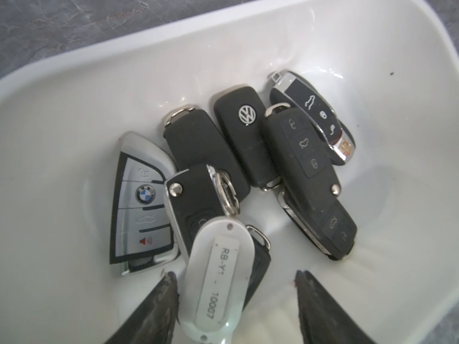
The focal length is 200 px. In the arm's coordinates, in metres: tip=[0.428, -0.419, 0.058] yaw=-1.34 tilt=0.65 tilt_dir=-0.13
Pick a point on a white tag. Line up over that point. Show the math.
White tag: pixel (210, 314)
Spot straight below the gripper: (236, 280)
Offset right in the picture ≈ -0.012 m
Offset up in the picture ≈ -0.014 m
Picture right, in the arm's axes = (cos(yaw), sin(yaw)) = (cos(-1.34), sin(-1.34)) = (0.229, -0.973)
Picture up, in the arm's axes = (-sin(yaw), cos(yaw)) = (0.973, 0.229)
Move = offset right × picture right + offset up × picture up = -0.012 × (0.229, -0.973) + (-0.014) × (0.973, 0.229) = (-0.016, 0.008) m
Target = tip + move = (0.428, -0.419) + (-0.016, 0.008) = (0.412, -0.411) m
Length of the move = √((-0.016)² + 0.008²) = 0.018 m
Lined up already (within 0.02 m)? 0.018 < 0.02, so yes
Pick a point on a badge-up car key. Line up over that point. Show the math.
Badge-up car key: pixel (293, 91)
Spot straight below the gripper: (236, 280)
Offset right in the picture ≈ 0.049 m
Offset up in the picture ≈ 0.107 m
Picture right, in the arm's axes = (cos(yaw), sin(yaw)) = (cos(-1.34), sin(-1.34)) = (0.229, -0.973)
Picture up, in the arm's axes = (-sin(yaw), cos(yaw)) = (0.973, 0.229)
Move = offset right × picture right + offset up × picture up = 0.049 × (0.229, -0.973) + 0.107 × (0.973, 0.229) = (0.115, -0.023) m
Target = tip + move = (0.428, -0.419) + (0.115, -0.023) = (0.543, -0.442) m
Length of the move = √(0.115² + (-0.023)²) = 0.117 m
Lined up already (within 0.02 m)? 0.117 ≥ 0.02, so no
